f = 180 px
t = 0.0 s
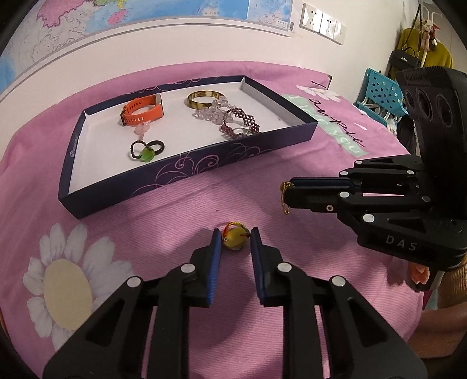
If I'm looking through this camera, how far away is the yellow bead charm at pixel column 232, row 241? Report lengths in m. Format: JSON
{"result_m": 0.120}
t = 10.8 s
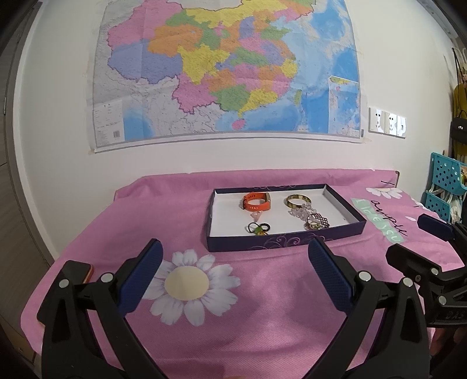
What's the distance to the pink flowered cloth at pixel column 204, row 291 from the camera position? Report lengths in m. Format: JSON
{"result_m": 0.202}
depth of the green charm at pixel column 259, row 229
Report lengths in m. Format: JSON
{"result_m": 0.316}
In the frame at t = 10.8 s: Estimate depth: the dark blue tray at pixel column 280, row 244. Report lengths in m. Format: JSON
{"result_m": 0.274}
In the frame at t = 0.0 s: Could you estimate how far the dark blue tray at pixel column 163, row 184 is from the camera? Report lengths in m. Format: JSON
{"result_m": 0.151}
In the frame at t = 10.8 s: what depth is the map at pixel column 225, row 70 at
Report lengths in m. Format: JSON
{"result_m": 0.411}
